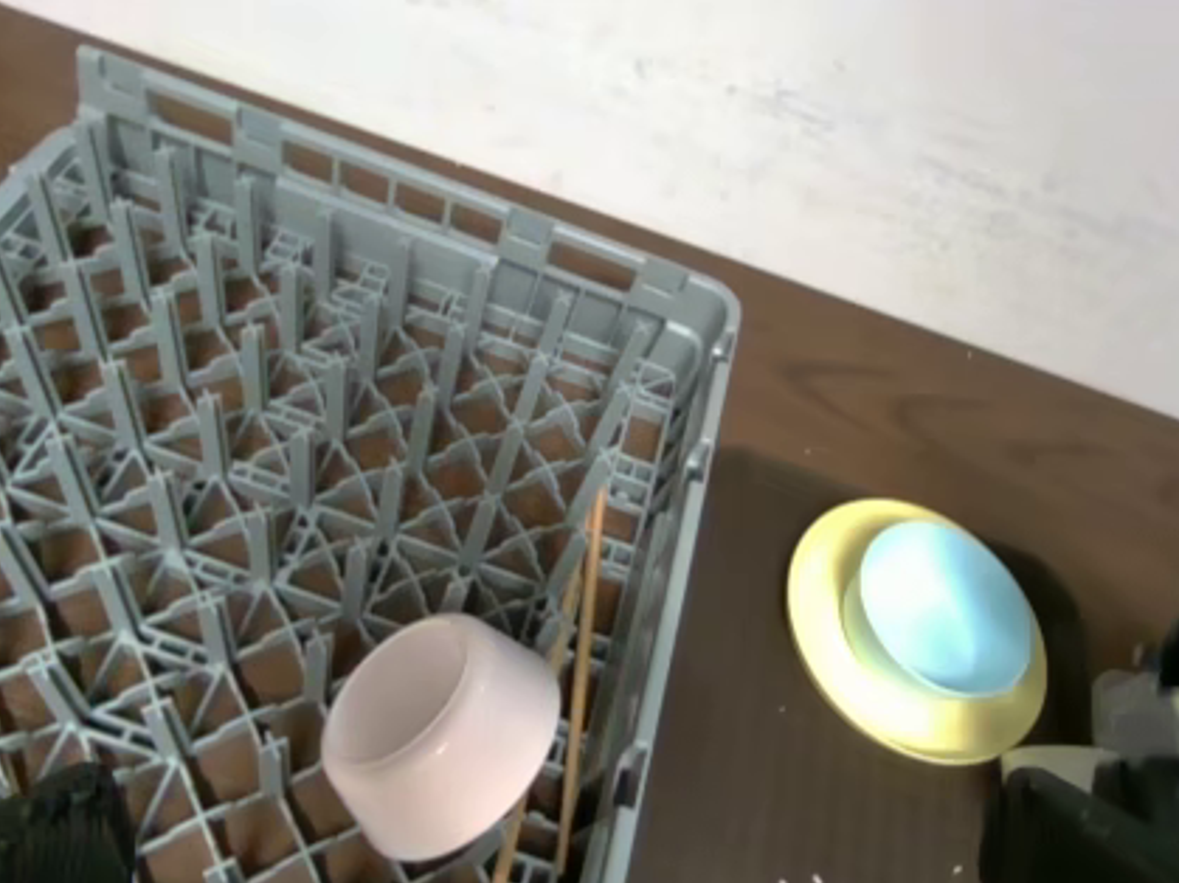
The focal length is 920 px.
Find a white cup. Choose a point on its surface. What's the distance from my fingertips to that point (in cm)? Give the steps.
Where the fingertips would meet: at (535, 819), depth ≈ 9.5 cm
White cup: at (443, 721), depth ≈ 39.5 cm
Ahead = object depth − fingertip depth = 39.5 − 9.5 = 30.0 cm
Right of the fingertips ≈ -4.3 cm
Down from the fingertips ≈ 6.4 cm
Straight-line distance = √(ahead² + right² + down²) = √(30.0² + (-4.3)² + 6.4²) = 31.0 cm
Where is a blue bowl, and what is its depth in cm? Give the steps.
Pixel: (944, 597)
Edges: (875, 539), (1018, 683)
Span in pixels = √((1018 − 875)² + (683 − 539)²) = 203 px
Physical span ≈ 12.0 cm
Depth = focal length × physical span ÷ span in pixels = 920 × 12.0 ÷ 203 = 54.4 cm
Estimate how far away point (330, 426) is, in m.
0.583
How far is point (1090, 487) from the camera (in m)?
0.719
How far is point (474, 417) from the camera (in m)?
0.623
